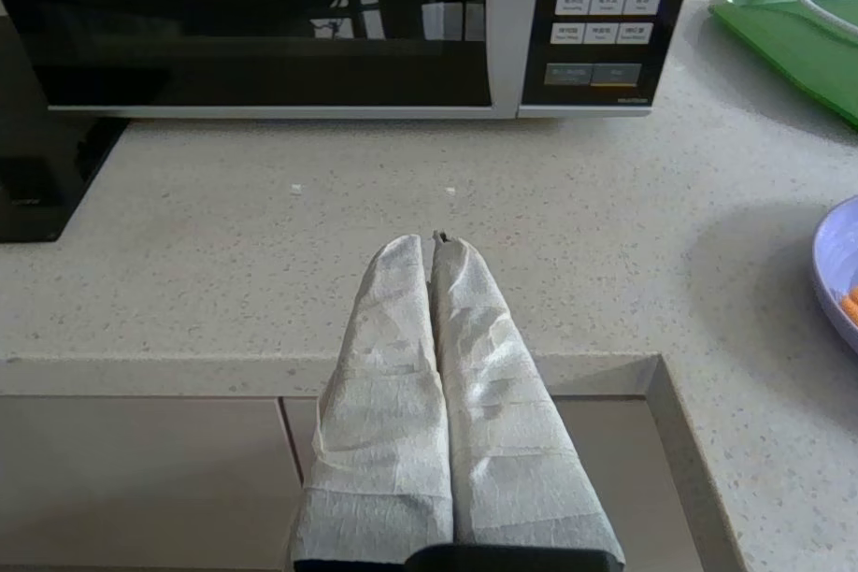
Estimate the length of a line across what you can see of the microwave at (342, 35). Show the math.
Actual size ≈ 47.2 cm
Opposite edges: (19, 35), (672, 35)
Size in pixels = 672 − 19 = 653 px
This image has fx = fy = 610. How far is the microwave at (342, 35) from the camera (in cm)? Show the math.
Distance = focal length × actual size ÷ size in pixels = 610 × 47.2 ÷ 653 = 44.1 cm
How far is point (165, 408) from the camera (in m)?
0.368
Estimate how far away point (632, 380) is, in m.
0.332
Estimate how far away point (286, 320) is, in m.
0.347
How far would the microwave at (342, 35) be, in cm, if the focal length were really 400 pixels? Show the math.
Distance = focal length × actual size ÷ size in pixels = 400 × 47.2 ÷ 653 = 28.9 cm
